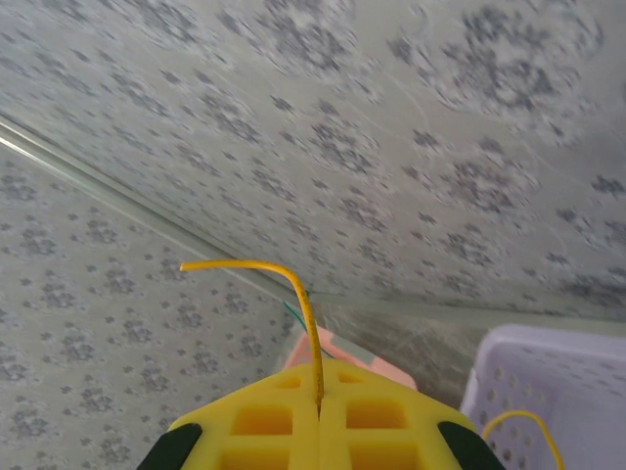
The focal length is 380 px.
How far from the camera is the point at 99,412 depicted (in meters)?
0.596

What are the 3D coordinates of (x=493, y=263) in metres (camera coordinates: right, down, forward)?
(0.139, 0.022, 0.295)

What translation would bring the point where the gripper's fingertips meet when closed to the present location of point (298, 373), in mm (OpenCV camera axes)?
(-4, -5, -10)

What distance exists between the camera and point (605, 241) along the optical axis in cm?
21.0

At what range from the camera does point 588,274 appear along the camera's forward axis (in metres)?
0.247

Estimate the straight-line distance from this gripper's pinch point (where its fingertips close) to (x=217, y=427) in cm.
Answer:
3.5

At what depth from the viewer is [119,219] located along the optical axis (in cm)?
63.5

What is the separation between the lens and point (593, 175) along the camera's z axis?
17.2 centimetres

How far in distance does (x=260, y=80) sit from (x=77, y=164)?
1.652 ft

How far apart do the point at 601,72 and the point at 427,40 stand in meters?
0.061

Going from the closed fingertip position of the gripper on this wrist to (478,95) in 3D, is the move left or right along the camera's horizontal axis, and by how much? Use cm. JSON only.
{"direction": "right", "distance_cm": 6.9}

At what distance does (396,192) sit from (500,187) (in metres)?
0.071

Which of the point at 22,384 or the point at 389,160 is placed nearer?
the point at 389,160

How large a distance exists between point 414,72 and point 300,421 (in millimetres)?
150

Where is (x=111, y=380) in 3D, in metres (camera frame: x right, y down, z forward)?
(-0.325, 0.232, 0.608)

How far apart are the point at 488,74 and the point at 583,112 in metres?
0.039

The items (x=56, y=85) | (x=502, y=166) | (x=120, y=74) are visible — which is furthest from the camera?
(x=56, y=85)

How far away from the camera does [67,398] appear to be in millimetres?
579

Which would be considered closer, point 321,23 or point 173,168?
point 321,23

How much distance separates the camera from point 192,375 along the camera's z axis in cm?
66.5

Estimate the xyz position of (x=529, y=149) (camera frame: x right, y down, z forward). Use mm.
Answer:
(99, -40, 175)

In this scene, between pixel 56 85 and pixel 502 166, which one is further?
pixel 56 85

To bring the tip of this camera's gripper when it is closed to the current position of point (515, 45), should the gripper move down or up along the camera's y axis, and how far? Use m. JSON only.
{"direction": "up", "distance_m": 0.103}

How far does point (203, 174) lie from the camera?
0.402 m

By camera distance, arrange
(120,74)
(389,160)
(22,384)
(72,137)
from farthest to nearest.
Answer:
1. (22,384)
2. (72,137)
3. (120,74)
4. (389,160)

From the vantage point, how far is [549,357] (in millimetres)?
233

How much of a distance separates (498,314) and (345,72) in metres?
0.292
